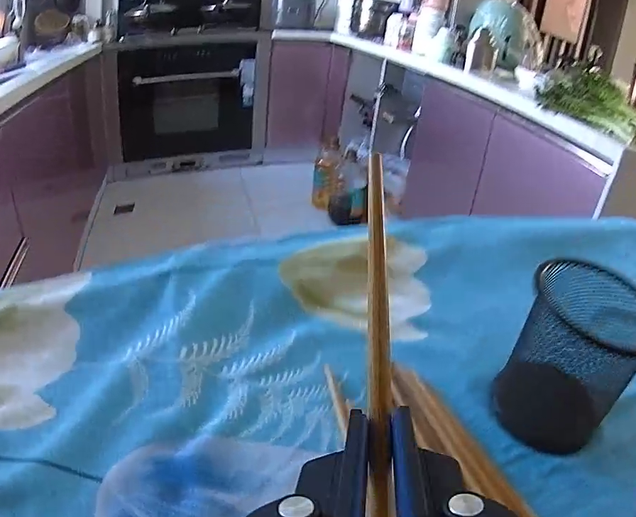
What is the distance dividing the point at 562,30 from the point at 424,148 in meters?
2.816

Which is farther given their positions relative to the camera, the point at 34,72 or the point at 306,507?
the point at 34,72

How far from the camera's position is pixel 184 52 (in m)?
2.018

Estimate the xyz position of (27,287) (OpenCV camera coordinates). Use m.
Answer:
(-0.244, 0.016, 0.306)

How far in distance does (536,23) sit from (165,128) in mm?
2991

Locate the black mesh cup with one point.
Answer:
(575, 356)

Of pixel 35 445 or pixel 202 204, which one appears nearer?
pixel 35 445

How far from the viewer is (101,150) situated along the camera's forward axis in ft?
6.800

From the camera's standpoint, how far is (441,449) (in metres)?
0.227

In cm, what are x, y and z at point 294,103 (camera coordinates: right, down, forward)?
(-14.9, -86.8, 234.9)

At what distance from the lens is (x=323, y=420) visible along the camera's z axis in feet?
0.806

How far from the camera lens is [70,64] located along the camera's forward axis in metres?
1.345

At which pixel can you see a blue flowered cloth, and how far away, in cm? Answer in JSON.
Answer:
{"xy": [89, 391], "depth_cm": 24.4}

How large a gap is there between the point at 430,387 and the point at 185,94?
7.369 ft

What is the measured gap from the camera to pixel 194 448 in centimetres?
22.2

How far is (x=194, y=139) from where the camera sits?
2300 mm

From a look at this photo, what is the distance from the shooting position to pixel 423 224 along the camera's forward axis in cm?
42.8

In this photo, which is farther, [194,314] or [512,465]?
[194,314]

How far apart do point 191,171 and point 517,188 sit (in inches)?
72.97
